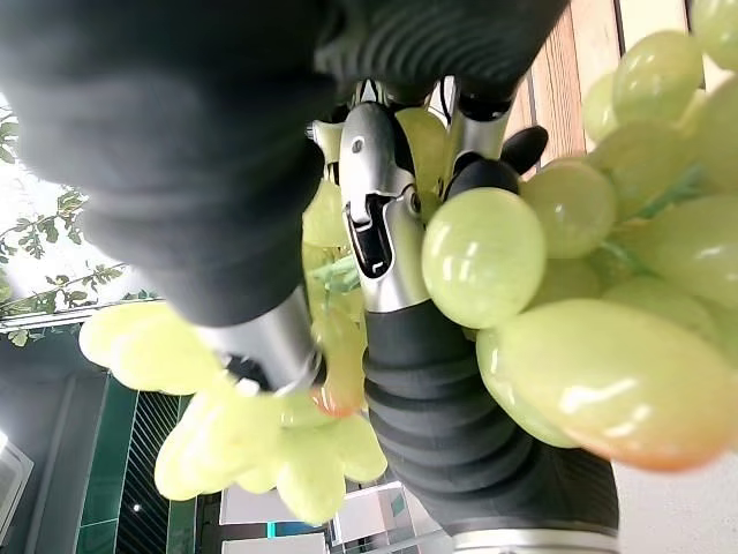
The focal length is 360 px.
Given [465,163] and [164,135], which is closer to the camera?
[164,135]

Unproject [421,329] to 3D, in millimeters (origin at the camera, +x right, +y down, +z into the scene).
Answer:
(19, 10, 100)

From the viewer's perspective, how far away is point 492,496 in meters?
0.112

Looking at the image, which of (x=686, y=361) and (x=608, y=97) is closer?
(x=686, y=361)

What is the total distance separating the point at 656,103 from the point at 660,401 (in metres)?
0.090

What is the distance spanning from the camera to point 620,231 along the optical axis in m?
0.093

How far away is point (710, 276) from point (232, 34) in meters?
0.099

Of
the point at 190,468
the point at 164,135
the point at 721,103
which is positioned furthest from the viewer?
the point at 190,468

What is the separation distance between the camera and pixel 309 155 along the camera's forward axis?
63 millimetres

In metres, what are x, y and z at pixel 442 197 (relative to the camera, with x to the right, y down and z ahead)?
(0.028, -0.030, 0.111)

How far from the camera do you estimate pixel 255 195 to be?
6.0cm

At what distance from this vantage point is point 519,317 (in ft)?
0.273

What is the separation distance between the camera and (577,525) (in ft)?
0.369

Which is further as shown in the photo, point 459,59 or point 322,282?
point 322,282

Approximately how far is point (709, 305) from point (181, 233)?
10.8 cm

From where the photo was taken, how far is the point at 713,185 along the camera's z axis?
0.086 meters

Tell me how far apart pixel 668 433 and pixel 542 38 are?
75mm

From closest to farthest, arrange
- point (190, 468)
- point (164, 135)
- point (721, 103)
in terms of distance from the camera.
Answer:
1. point (164, 135)
2. point (721, 103)
3. point (190, 468)

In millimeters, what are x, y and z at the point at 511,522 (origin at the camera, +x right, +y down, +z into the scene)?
(49, 70, 113)

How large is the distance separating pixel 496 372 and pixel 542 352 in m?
0.013

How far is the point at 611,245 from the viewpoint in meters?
0.093

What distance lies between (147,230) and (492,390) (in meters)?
0.082

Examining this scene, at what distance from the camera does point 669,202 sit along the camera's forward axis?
8.9 centimetres
